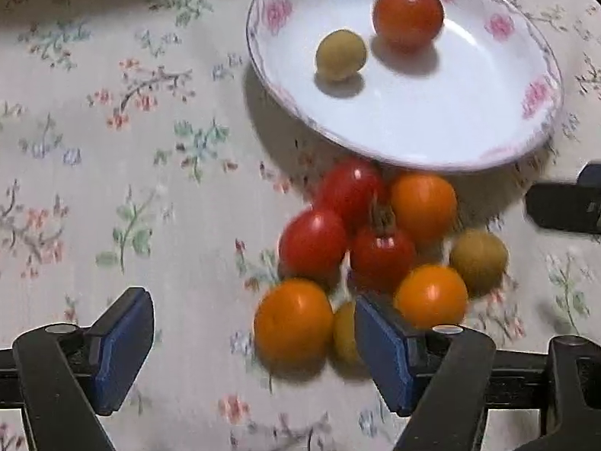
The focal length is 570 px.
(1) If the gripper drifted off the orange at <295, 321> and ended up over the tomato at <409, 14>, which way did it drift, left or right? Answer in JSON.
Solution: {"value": "right"}
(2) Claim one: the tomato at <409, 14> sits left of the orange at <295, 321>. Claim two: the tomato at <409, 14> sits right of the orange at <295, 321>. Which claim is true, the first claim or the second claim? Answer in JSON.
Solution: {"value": "the second claim"}
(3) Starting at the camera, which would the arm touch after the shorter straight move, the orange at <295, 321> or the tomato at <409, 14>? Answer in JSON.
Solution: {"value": "the orange"}
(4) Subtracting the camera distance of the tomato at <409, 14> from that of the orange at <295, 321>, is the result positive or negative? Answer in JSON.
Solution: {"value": "negative"}
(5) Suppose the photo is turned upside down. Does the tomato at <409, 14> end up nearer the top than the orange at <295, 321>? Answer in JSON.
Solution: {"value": "no"}
